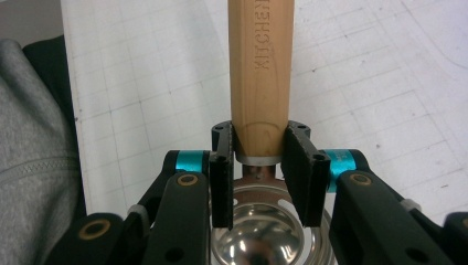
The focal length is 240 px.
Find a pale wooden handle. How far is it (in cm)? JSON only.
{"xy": [261, 18], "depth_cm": 8.6}
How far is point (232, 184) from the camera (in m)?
0.08
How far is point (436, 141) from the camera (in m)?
0.16
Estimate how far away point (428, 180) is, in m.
0.15
